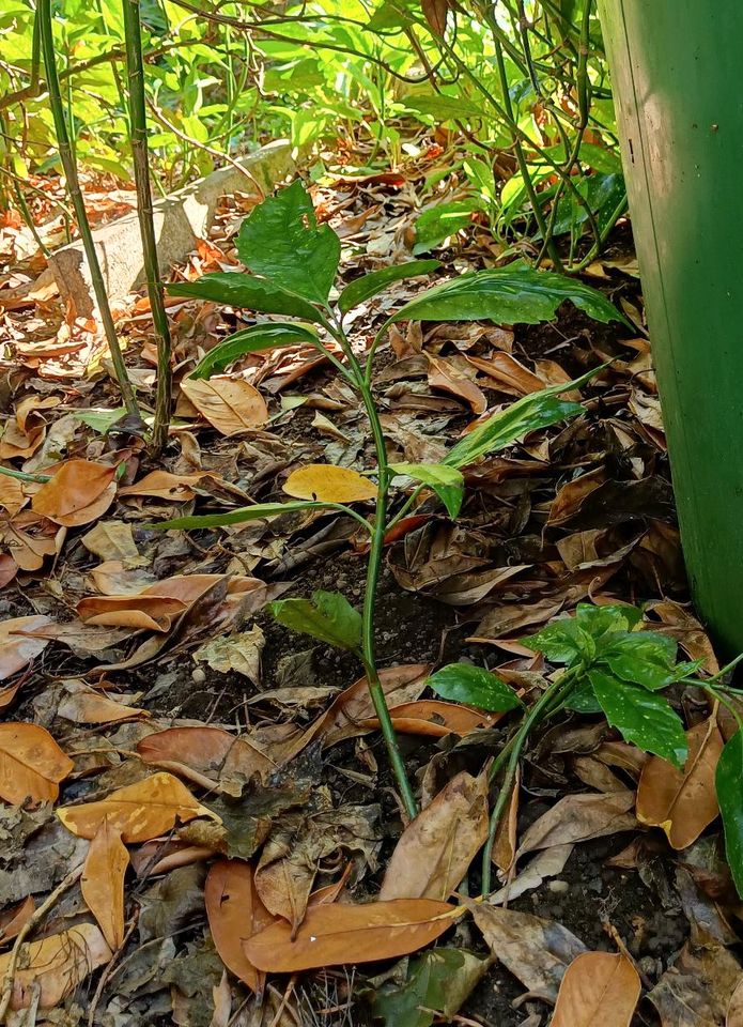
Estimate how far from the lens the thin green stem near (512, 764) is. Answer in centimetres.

Approximately 74.3 cm.

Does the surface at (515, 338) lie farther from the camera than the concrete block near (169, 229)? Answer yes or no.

no

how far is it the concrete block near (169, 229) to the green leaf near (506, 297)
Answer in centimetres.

approx 98.8 cm

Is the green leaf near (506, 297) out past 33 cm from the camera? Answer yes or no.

yes

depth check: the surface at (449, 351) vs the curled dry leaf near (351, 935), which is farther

I'd go with the surface at (449, 351).

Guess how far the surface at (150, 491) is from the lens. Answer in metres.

1.109 m or so.

